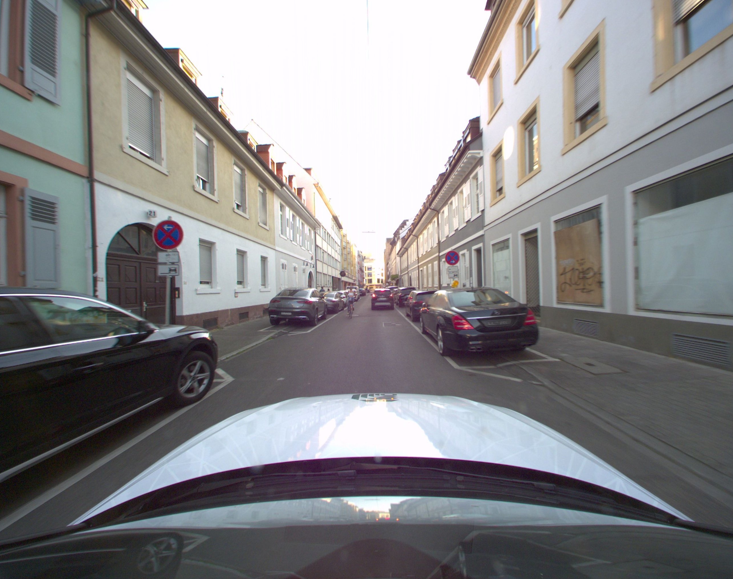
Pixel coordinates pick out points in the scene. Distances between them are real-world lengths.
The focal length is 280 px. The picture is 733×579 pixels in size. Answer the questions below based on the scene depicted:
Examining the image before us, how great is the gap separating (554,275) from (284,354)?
7.99 m

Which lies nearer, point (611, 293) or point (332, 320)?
point (611, 293)

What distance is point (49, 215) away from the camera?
5.34m

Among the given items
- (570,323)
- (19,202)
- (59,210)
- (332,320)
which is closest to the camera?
(19,202)

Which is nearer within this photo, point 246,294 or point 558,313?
point 558,313

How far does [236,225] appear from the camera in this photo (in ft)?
40.7

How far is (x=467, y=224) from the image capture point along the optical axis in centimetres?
1584

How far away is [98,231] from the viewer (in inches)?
246

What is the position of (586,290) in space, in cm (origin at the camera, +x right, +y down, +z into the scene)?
(558, 3, 697)

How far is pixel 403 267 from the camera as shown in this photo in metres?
53.4

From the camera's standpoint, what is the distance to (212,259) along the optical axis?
1090 cm

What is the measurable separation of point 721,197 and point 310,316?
11.2m

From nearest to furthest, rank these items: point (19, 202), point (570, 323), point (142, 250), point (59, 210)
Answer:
point (19, 202)
point (59, 210)
point (570, 323)
point (142, 250)

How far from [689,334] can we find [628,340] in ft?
3.85

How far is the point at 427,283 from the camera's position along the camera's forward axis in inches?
1131

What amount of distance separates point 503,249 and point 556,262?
457 cm

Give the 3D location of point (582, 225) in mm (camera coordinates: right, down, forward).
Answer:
(5437, -1595, 6910)

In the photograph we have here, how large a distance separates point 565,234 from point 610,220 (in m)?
1.40

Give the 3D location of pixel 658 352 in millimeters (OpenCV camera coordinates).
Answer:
(5511, 1186, 5173)

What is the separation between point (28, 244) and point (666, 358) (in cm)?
1153

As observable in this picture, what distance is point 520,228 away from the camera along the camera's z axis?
1002cm

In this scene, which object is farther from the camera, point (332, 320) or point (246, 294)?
point (332, 320)

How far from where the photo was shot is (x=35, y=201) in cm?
513
